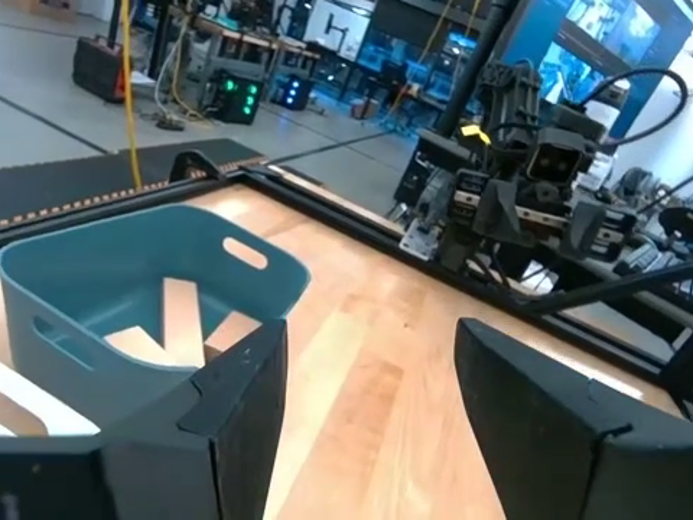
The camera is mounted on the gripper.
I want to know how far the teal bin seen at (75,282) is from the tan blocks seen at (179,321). 82 mm
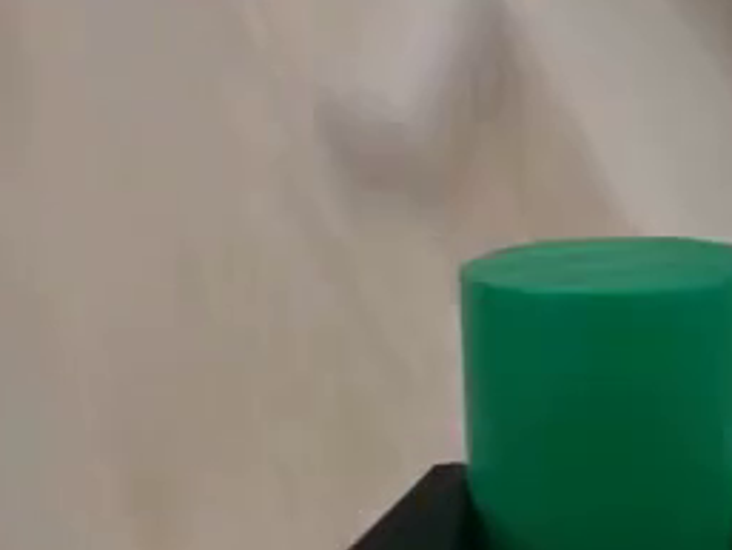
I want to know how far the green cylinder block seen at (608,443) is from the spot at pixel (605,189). 166 mm
